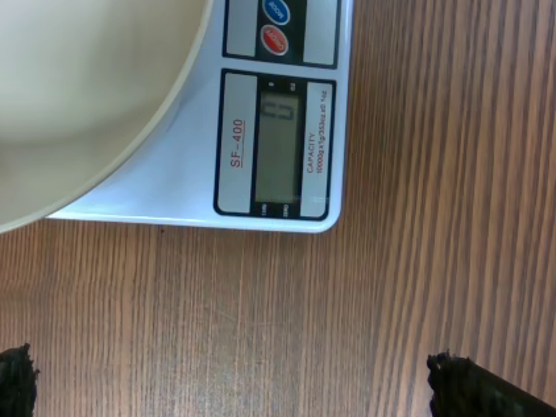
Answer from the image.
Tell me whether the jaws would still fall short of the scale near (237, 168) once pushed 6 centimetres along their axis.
yes

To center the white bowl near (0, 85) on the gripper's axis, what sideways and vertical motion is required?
10.1 centimetres left / 4.6 centimetres up

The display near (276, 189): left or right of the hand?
right

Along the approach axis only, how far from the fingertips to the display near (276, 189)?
11.9 centimetres

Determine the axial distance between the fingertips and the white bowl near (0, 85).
11.4 centimetres

